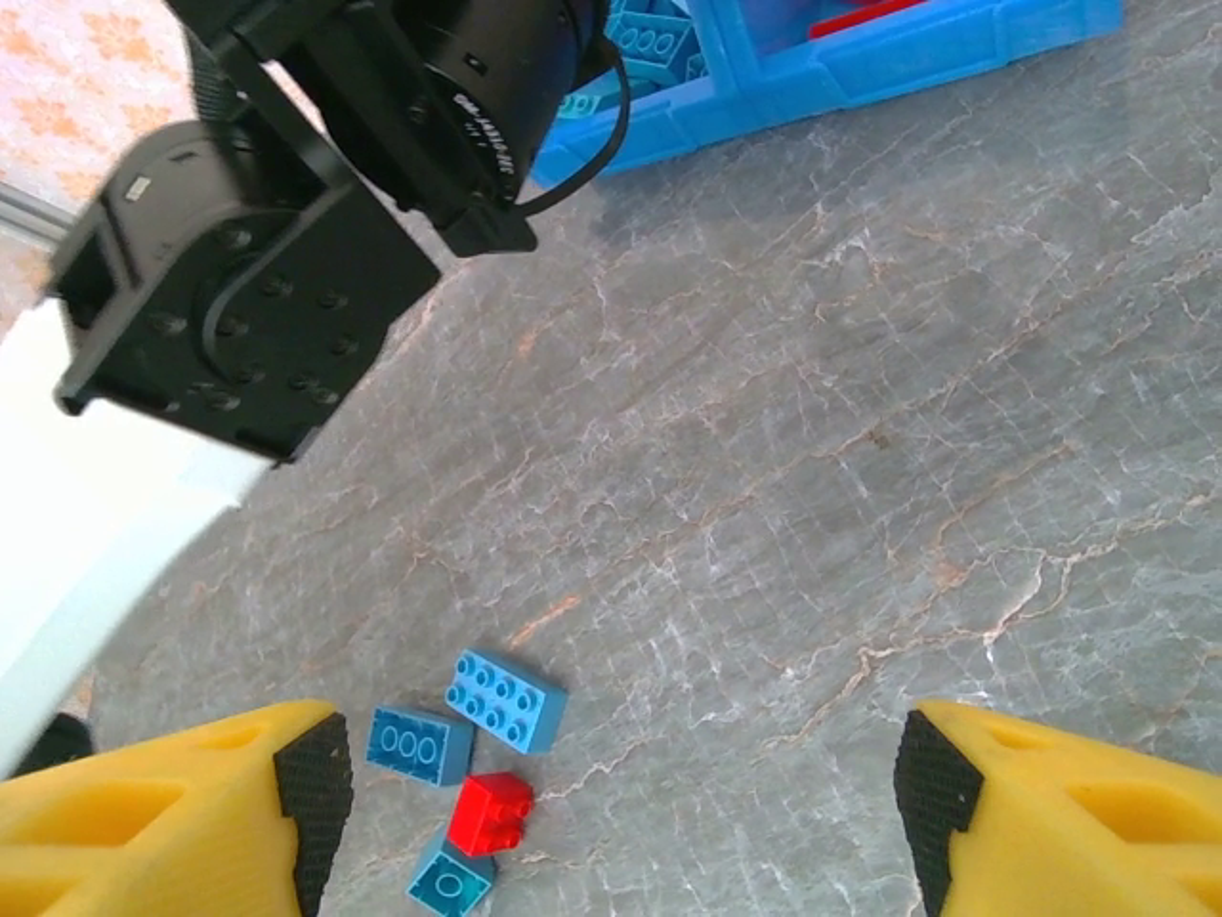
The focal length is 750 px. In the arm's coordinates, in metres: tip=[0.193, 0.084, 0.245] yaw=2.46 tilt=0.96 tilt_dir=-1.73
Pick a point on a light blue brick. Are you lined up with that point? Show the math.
Light blue brick: pixel (451, 879)
Where the gripper would land if lowered vertically: (991, 717)
Offset right in the image ~ -0.263 m
Offset up in the image ~ -0.078 m
Image right, in the arm's axes = (cos(yaw), sin(yaw)) = (cos(2.46), sin(2.46)) = (-0.777, 0.630)
Image up, in the arm's axes = (-sin(yaw), cos(yaw)) = (-0.630, -0.777)
Move = offset right * image right + offset up * image up = -0.263 * (-0.777, 0.630) + (-0.078) * (-0.630, -0.777) = (0.253, -0.105) m
Target = tip + move = (0.193, 0.084) + (0.253, -0.105) = (0.446, -0.021) m
Length of the move = sqrt(0.253**2 + (-0.105)**2) = 0.274 m
Lined up (within 0.02 m)? 0.274 >= 0.02, so no
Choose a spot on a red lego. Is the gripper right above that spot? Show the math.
Red lego: pixel (493, 807)
Where the gripper would land if lowered vertically: (991, 717)
Offset right in the image ~ -0.221 m
Offset up in the image ~ -0.040 m
Image right, in the arm's axes = (cos(yaw), sin(yaw)) = (cos(2.46), sin(2.46)) = (-0.777, 0.630)
Image up, in the arm's axes = (-sin(yaw), cos(yaw)) = (-0.630, -0.777)
Move = offset right * image right + offset up * image up = -0.221 * (-0.777, 0.630) + (-0.040) * (-0.630, -0.777) = (0.197, -0.108) m
Target = tip + move = (0.193, 0.084) + (0.197, -0.108) = (0.390, -0.024) m
Length of the move = sqrt(0.197**2 + (-0.108)**2) = 0.225 m
Lined up (within 0.02 m)? 0.225 >= 0.02, so no
